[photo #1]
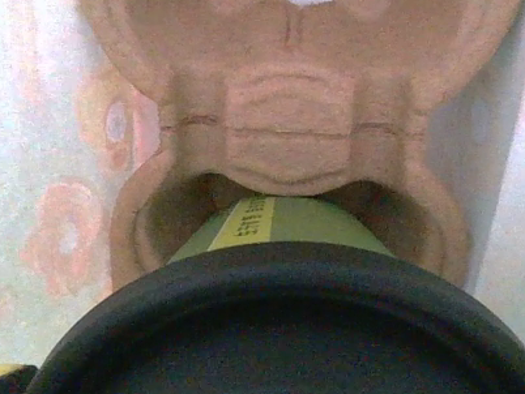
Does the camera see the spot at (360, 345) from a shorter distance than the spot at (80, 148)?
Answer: Yes
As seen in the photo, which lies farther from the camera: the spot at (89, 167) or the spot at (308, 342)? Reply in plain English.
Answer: I'd go with the spot at (89, 167).
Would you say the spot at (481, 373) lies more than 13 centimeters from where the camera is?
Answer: No
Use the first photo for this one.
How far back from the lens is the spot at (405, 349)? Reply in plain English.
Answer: Depth: 7.0 centimeters.
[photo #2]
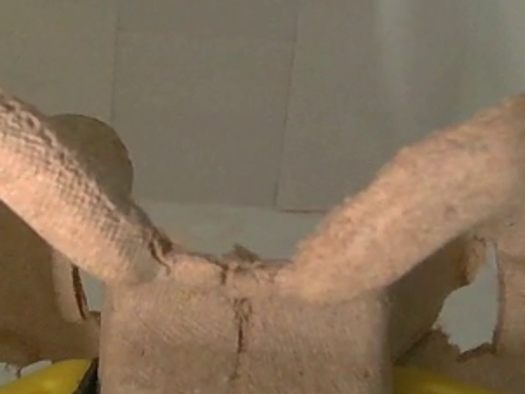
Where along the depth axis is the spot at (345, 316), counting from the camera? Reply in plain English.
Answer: Its depth is about 7.1 centimeters.
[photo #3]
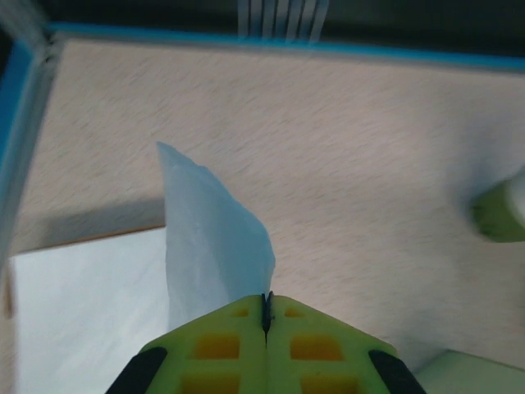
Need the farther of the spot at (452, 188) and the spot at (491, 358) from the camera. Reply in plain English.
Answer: Looks like the spot at (452, 188).
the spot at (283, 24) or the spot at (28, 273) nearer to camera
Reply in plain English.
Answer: That would be the spot at (28, 273).
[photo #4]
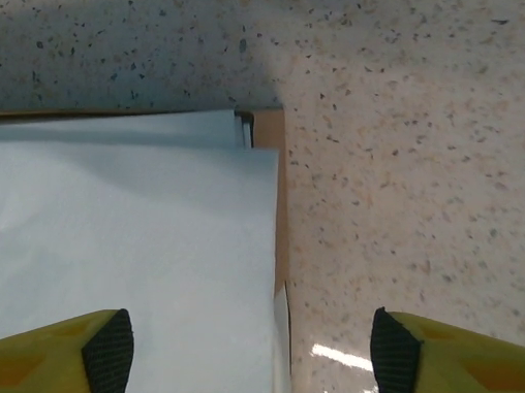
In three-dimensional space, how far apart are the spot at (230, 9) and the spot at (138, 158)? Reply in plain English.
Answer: roughly 8.2 centimeters
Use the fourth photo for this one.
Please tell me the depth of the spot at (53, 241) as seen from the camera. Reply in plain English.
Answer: Looks like 13.6 centimeters.
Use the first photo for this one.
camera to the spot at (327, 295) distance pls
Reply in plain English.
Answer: Approximately 7.0 centimeters.
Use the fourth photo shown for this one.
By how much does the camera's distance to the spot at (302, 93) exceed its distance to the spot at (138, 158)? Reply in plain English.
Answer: The spot at (302, 93) sits 4.5 centimeters further back.
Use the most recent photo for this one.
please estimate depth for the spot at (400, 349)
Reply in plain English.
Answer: Around 7.9 centimeters.
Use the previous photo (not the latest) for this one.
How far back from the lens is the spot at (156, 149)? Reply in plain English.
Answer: The camera is 42.7 centimeters from the spot at (156, 149).
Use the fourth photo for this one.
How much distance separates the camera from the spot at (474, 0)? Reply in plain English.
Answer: I'd estimate 14.6 centimeters.
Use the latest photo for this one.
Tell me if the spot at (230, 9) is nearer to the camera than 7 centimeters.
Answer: No
